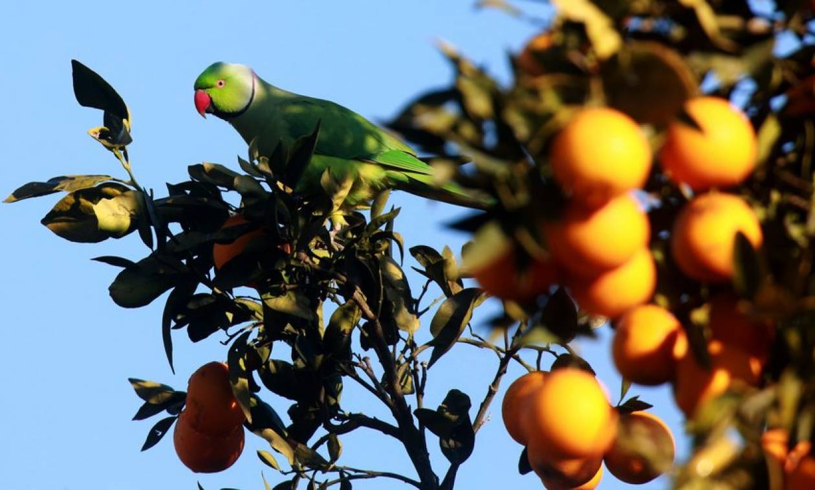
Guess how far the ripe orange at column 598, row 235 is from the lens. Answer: 105 cm.
